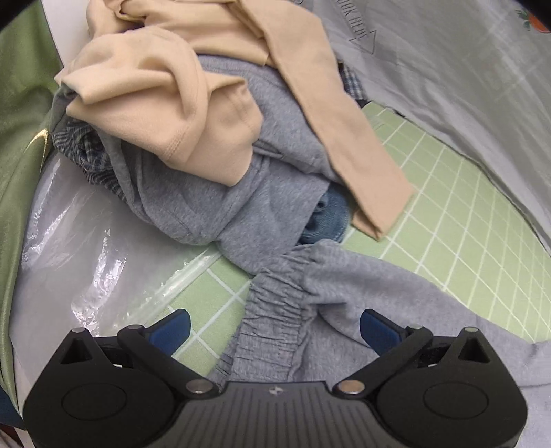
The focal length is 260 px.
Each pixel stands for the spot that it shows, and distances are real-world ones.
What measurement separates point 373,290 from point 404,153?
0.27 m

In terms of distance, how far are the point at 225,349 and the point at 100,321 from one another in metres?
0.16

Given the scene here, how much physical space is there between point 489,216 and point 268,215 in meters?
0.39

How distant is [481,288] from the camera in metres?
0.30

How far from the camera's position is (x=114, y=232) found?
11.88 inches

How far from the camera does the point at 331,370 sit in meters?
0.23

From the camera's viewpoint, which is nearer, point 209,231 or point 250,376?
point 250,376

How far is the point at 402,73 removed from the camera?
1.107 feet

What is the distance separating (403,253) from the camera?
1.030ft

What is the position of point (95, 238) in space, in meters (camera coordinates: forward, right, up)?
(0.298, -0.232, 0.027)

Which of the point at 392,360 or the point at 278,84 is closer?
the point at 392,360

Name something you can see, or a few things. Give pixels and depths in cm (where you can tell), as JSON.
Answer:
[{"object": "green grid mat", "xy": [447, 220], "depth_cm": 33.7}, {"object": "grey sweatpants", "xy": [396, 310], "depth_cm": 24.7}, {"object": "beige garment", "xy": [165, 113]}, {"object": "clear plastic bag", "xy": [75, 248]}, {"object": "grey sweatshirt", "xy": [213, 200], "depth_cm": 27.9}]

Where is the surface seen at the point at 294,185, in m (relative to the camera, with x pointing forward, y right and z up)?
(0.296, 0.025, 0.084)

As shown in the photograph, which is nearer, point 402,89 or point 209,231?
point 209,231

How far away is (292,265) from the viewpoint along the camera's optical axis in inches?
9.70

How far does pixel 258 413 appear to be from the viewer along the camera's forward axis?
0.179 ft

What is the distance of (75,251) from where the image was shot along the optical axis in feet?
0.95

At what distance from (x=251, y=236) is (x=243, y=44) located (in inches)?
8.76
